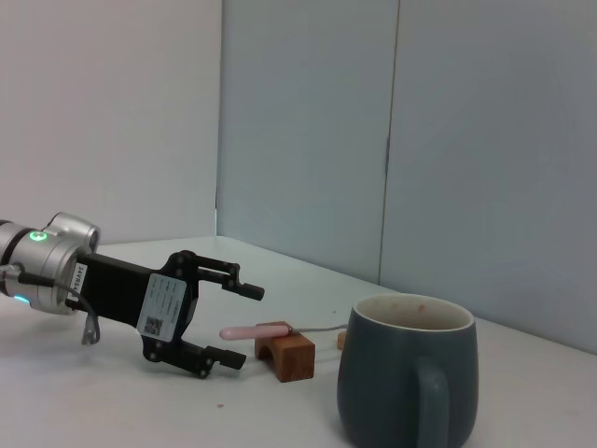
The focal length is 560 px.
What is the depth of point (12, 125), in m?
0.795
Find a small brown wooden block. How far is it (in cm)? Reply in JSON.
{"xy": [293, 352], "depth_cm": 45.3}
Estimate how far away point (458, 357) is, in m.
0.344
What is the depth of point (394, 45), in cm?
70.0
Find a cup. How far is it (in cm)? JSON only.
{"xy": [409, 364], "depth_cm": 33.7}
